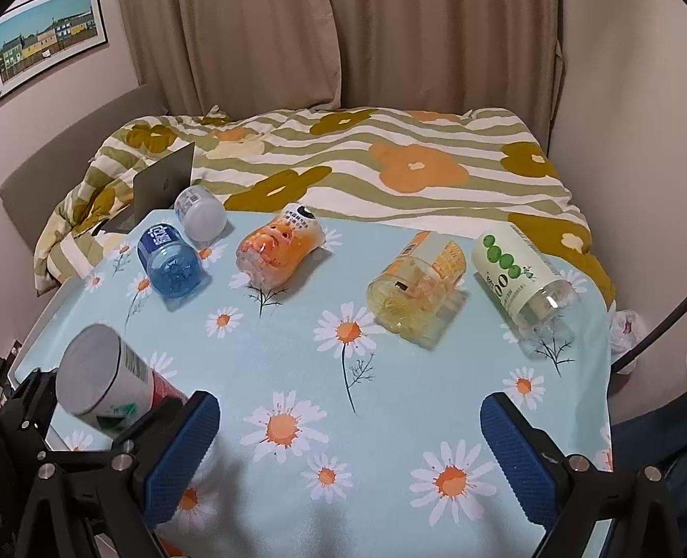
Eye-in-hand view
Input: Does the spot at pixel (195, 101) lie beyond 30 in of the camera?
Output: Yes
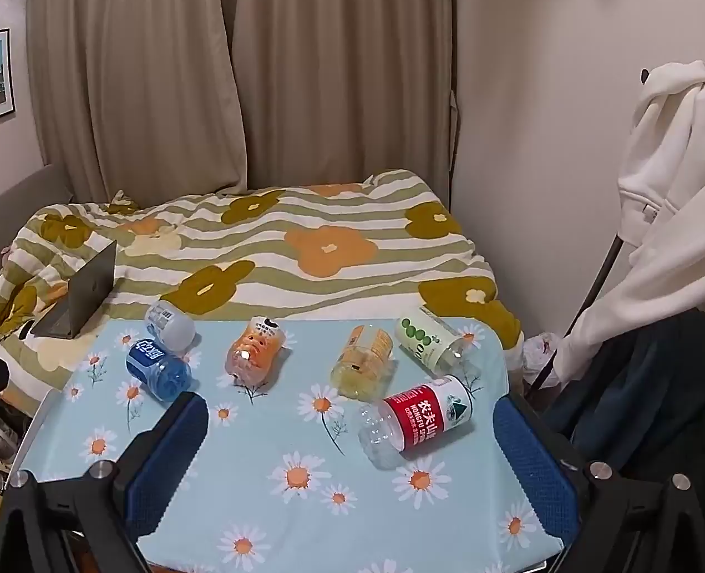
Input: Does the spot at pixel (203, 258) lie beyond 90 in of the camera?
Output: No
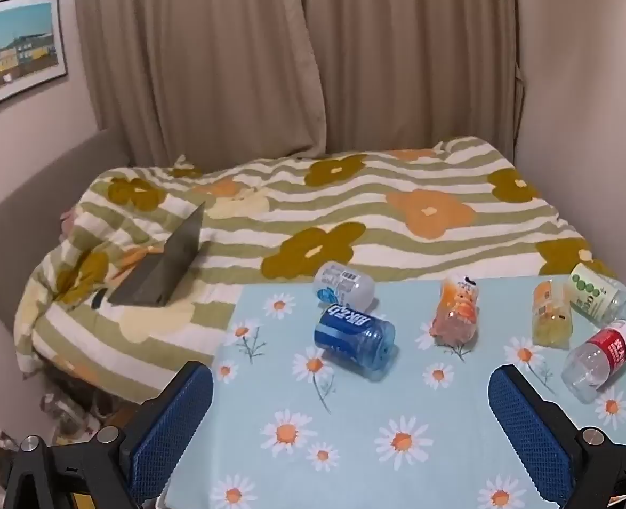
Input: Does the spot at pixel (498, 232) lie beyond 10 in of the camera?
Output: Yes
